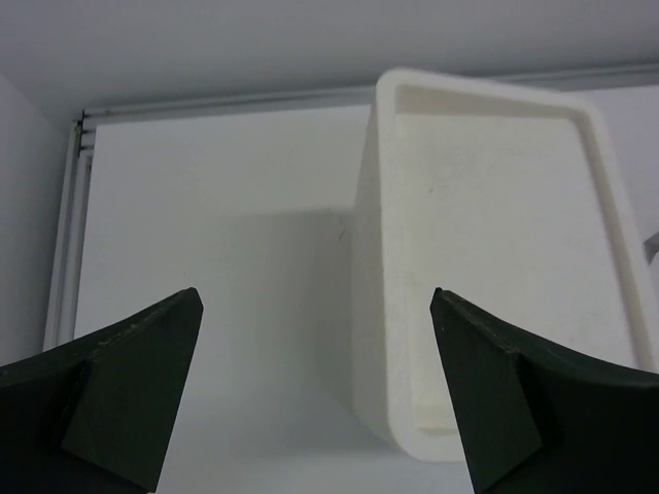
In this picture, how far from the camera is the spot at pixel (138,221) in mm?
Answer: 553mm
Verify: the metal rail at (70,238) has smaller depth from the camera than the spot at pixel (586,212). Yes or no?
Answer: No
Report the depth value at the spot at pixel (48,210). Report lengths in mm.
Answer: 602mm
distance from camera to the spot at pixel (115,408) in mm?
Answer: 92mm
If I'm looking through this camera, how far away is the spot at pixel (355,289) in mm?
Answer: 505mm
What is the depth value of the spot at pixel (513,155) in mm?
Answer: 326mm
